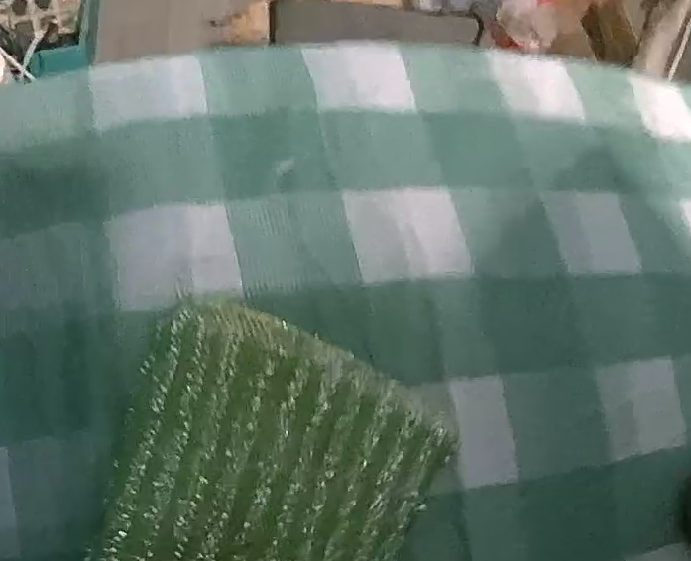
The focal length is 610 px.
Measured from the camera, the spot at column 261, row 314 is 5.9 in away.
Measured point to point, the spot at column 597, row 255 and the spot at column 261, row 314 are 4.6 in apart.
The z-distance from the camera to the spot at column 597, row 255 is 7.6 in.
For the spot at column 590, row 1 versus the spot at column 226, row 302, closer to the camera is the spot at column 226, row 302.
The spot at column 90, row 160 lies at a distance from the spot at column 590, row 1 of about 45.2 in.
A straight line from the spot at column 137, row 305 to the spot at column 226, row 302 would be 0.9 in long.
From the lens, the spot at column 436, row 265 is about 7.0 in away.
